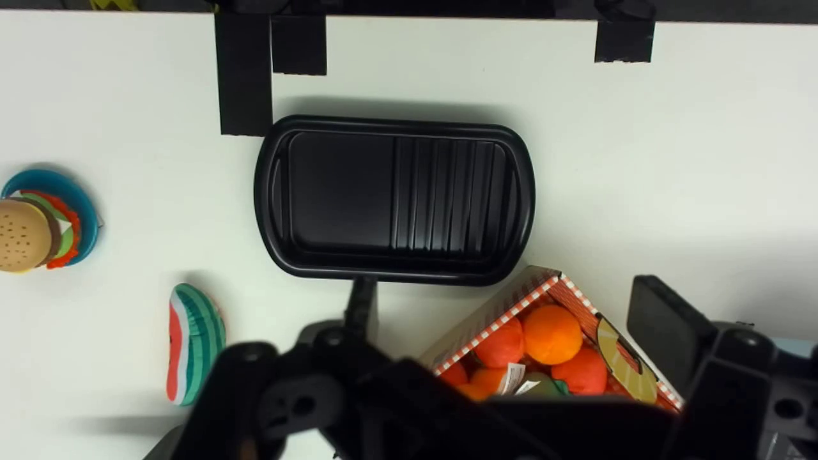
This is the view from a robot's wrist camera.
Q1. Tell me the width of the black ridged rectangular tray at (396, 199) in the real world. (in inches)
A1. 5.9 inches

Q2. How far from the black ridged rectangular tray at (396, 199) is the round orange plush fruit at (552, 333) (inches)?
A2. 7.6 inches

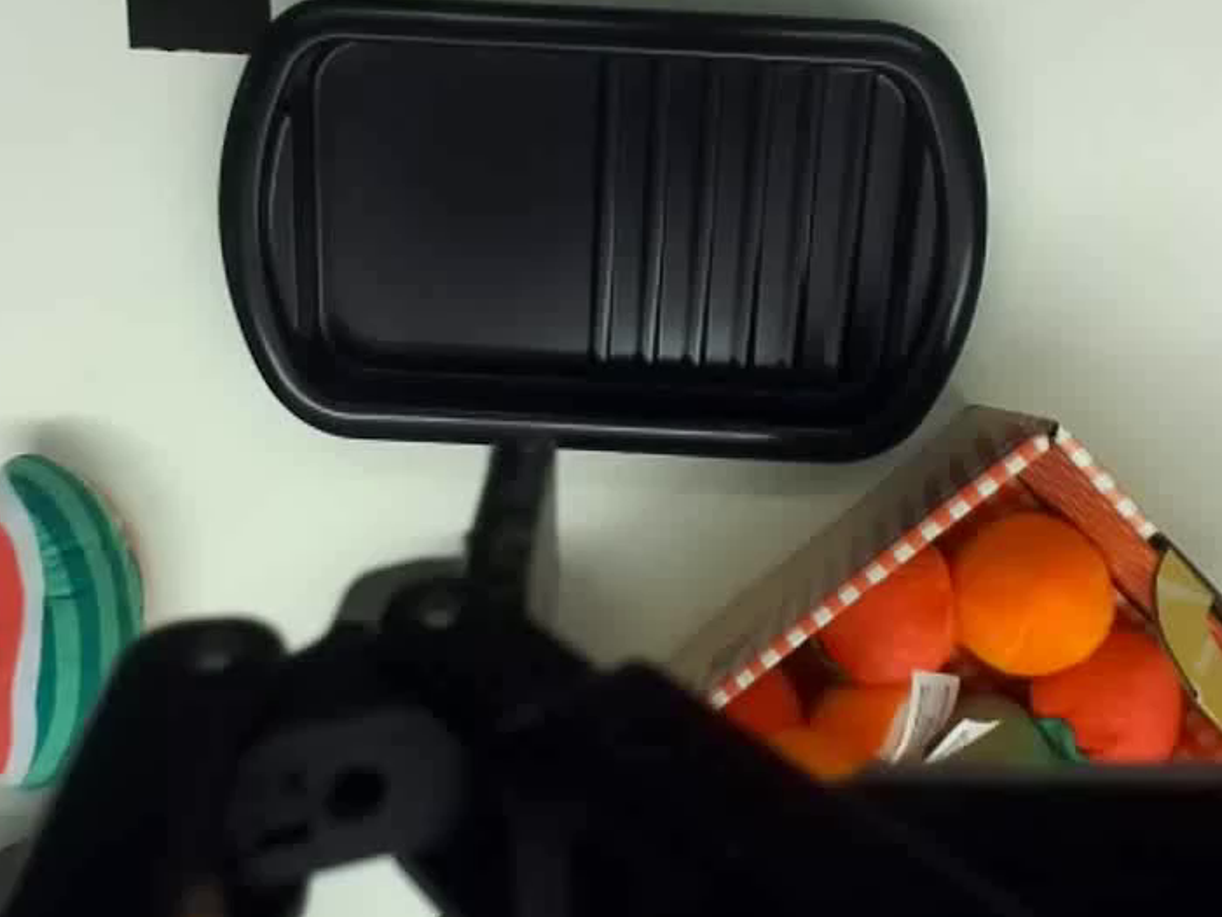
Q3. How far from the round orange plush fruit at (1034, 598) is the black ridged rectangular tray at (608, 222) (inches)?
A3. 7.7 inches

